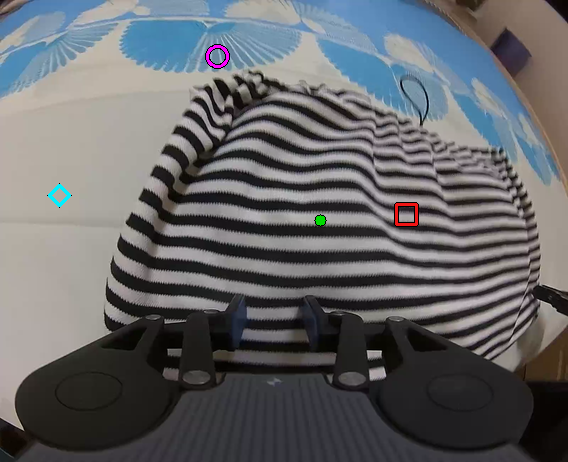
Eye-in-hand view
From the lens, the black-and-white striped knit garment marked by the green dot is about 15.7 cm away.
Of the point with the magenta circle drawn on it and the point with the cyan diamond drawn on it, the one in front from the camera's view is the point with the cyan diamond drawn on it.
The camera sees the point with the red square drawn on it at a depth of 17.8 cm.
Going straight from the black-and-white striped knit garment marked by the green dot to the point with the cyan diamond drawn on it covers 22.3 cm.
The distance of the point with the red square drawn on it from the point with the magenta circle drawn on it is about 28.0 cm.
